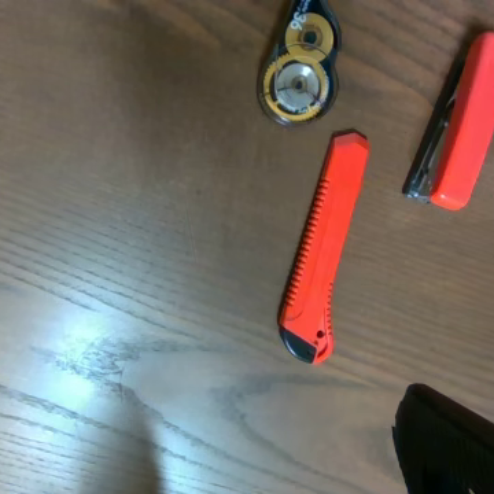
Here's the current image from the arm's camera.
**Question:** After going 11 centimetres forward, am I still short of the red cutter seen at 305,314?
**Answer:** yes

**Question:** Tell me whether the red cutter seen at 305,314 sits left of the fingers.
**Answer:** no

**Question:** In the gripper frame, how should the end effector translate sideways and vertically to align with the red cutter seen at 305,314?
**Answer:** right by 7.5 centimetres; down by 9.0 centimetres

